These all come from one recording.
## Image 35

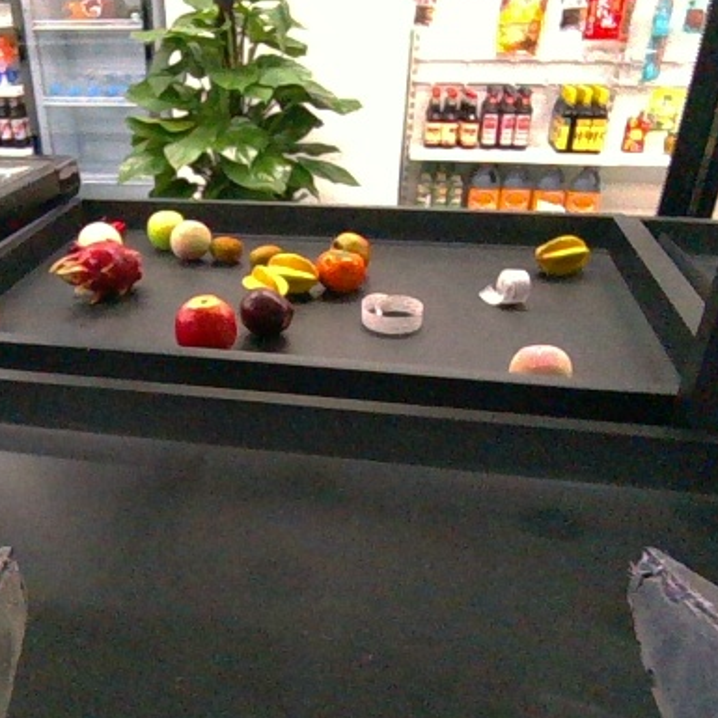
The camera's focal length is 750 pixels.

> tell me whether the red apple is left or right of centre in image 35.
Left.
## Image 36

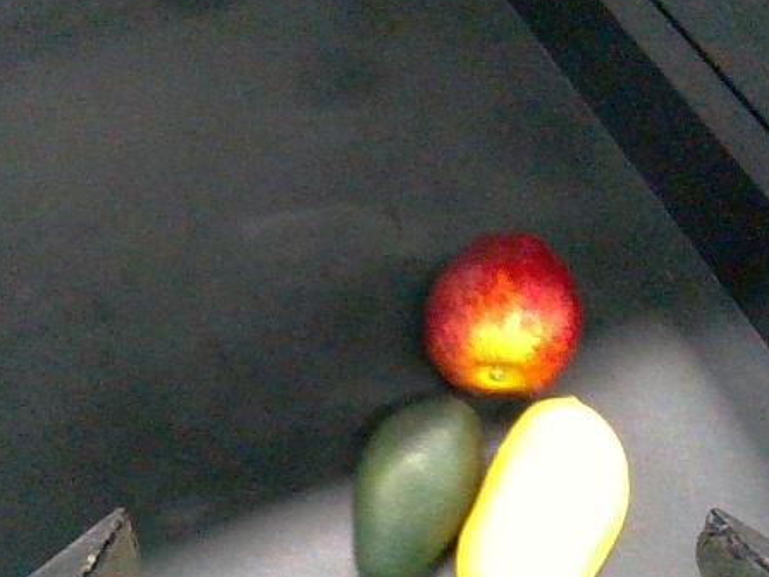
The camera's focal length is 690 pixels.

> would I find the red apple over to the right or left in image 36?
Right.
